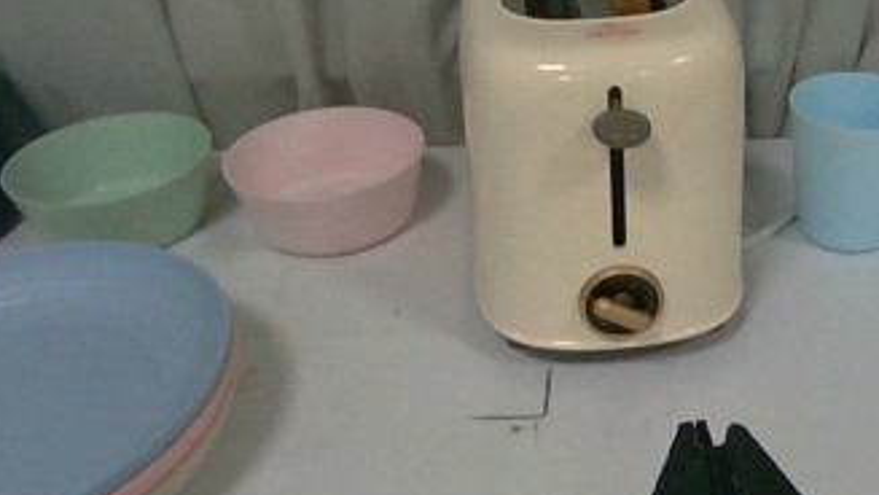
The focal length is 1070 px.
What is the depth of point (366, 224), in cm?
60.2
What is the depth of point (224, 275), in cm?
59.7
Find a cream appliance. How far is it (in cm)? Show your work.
Position in the image: (600, 111)
Opposite edges: (466, 135), (743, 135)
Span in the image = 743 - 466 = 277 px
Actual span ≈ 12.3 cm
Distance = focal length * actual span / span in the image = 1070 * 12.3 / 277 = 47.5 cm
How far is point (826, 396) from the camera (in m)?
0.493
